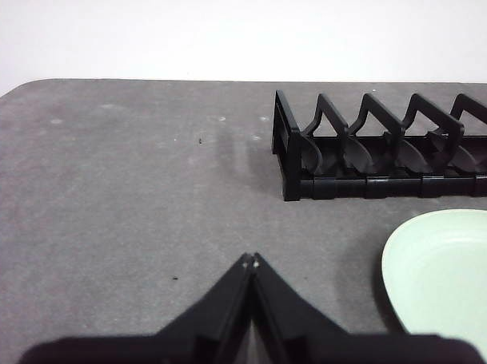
**Question:** Left of the end effector or right of it, where's the pale green plate at pixel [441, 259]? Reply in plain English.
**Answer:** The pale green plate at pixel [441, 259]? right.

**Question:** Measured only along the gripper's pointing direction, how far away from the fingertips is the black plate rack at pixel [445, 161]? Reply in plain English.
**Answer:** Looks like 0.241 meters.

**Question:** Which way to the black plate rack at pixel [445, 161] from the tool tip, left or right? Reply in plain English.
**Answer:** Right, I think.

**Question:** Give the depth of the pale green plate at pixel [441, 259] relative to the camera. Reply in plain English.
**Answer:** Maybe 0.295 meters.

